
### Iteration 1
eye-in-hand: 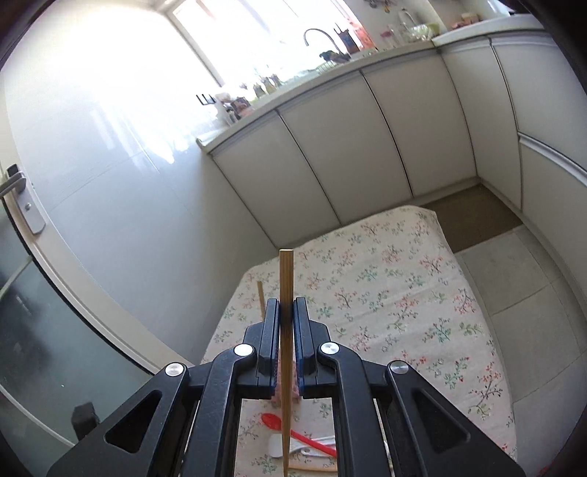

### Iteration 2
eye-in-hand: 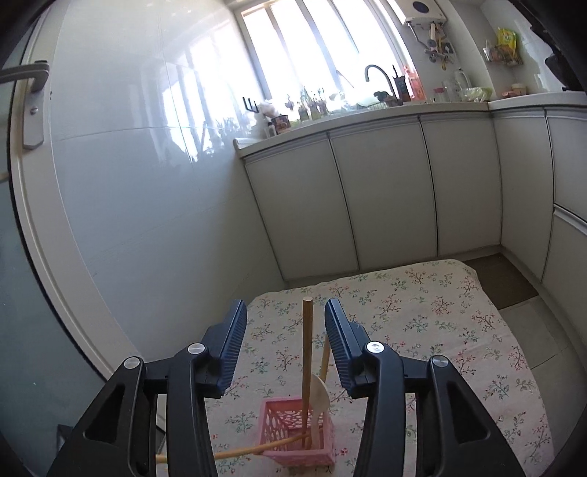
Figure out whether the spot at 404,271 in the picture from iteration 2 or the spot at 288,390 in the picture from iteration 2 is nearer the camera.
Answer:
spot at 288,390 in the picture from iteration 2
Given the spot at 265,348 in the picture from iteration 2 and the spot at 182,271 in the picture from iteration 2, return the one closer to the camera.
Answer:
spot at 265,348 in the picture from iteration 2
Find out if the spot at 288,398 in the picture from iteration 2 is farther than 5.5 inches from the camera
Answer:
yep
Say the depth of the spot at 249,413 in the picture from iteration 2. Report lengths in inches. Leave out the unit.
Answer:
11.6
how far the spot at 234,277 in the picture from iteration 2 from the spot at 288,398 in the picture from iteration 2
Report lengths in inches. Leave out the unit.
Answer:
24.5
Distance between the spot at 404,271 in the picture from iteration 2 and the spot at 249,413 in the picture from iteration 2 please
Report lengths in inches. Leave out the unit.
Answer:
18.5
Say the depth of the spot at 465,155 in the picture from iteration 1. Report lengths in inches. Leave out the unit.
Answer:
29.9
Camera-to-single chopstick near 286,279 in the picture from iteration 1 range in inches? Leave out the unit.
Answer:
4.7
